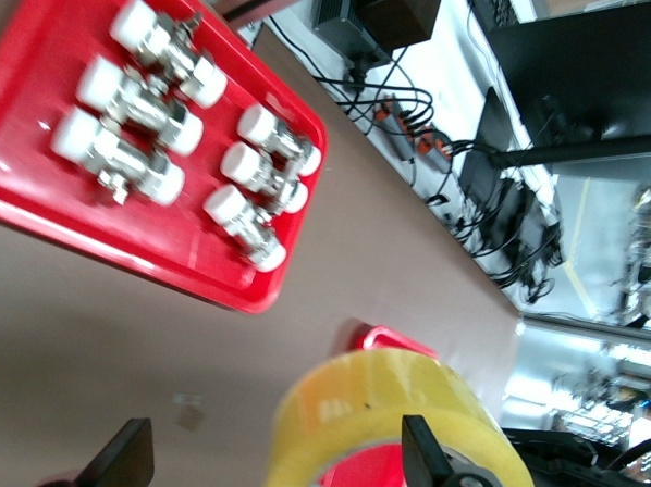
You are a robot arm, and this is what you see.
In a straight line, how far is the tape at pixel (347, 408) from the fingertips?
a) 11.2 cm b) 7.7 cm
b
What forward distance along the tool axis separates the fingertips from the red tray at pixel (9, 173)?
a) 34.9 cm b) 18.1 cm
b
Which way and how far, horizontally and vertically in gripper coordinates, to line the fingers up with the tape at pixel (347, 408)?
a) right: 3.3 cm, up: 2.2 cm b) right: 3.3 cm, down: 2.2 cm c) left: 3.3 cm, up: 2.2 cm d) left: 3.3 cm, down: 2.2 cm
b
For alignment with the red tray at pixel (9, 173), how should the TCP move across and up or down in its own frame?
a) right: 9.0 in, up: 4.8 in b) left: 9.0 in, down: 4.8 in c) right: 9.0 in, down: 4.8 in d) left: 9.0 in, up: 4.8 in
d
